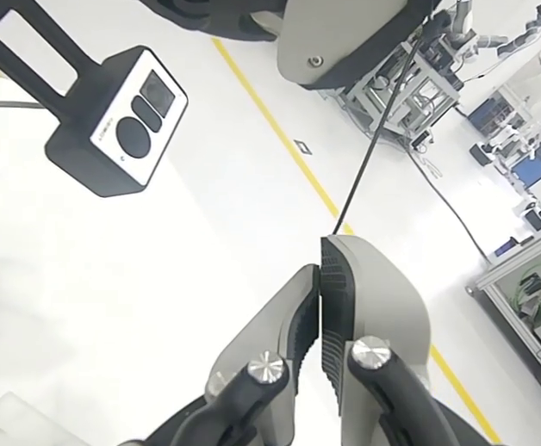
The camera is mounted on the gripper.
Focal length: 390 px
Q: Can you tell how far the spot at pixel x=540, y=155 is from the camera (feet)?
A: 17.7
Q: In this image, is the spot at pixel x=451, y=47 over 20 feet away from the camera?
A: No
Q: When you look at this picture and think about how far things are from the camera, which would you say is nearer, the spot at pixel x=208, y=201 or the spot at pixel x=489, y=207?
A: spot at pixel x=208, y=201
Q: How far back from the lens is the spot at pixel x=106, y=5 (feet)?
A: 7.3
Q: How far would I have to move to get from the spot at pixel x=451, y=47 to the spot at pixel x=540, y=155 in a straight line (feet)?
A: 9.9
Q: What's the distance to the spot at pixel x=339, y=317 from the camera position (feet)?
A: 0.3
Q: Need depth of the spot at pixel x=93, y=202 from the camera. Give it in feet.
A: 1.4
